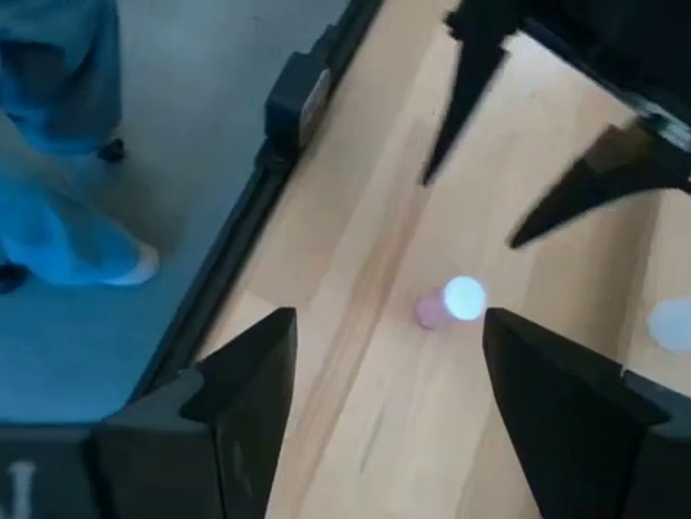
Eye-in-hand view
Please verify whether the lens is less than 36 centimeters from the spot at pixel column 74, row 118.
Nope.
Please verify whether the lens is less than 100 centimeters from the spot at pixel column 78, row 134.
Yep.
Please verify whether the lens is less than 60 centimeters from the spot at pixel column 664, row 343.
Yep.
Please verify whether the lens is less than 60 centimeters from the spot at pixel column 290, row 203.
Yep.
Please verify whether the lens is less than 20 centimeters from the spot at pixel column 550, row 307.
Nope.
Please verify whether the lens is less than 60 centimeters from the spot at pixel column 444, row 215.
Yep.
